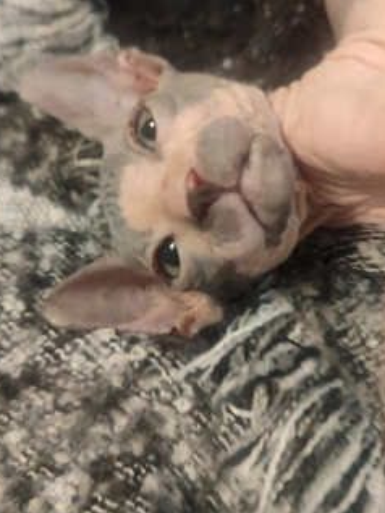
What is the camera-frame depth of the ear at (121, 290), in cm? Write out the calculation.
Edges: (45, 297), (222, 309)
Physical size across the view ≈ 8.2 cm
Apparent size = √((222 − 45)² + (309 − 297)²) = 177 px
Focal length ≈ 470 px
Distance from the camera = focal length × physical size / apparent size = 470 × 8.2 / 177 = 21.8 cm
